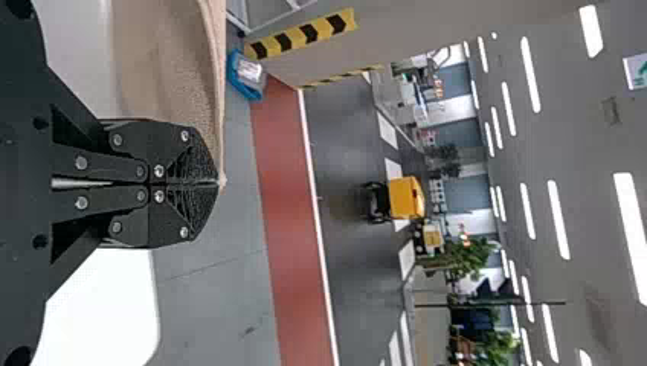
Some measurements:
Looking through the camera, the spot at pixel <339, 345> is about 3.06 metres away.
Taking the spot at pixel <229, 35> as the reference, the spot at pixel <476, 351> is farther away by 9.04 metres.
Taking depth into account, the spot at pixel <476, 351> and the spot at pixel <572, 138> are 9.62 metres apart.
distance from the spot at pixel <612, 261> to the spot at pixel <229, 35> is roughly 4.51 metres
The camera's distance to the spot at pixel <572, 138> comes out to 4.24 metres.
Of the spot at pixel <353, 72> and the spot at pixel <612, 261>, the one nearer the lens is the spot at pixel <353, 72>.
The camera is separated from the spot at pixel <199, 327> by 1.53 metres.
